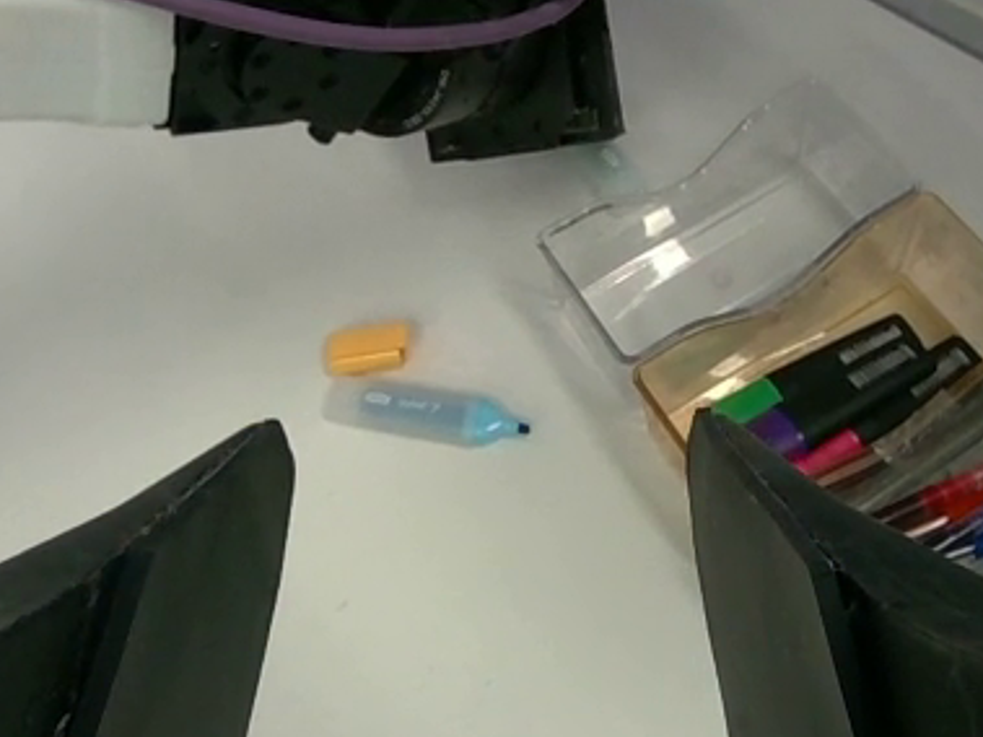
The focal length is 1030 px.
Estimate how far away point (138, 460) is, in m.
0.521
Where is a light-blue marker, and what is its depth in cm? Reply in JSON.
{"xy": [405, 408], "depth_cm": 49.9}
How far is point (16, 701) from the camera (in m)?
0.070
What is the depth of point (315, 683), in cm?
45.7
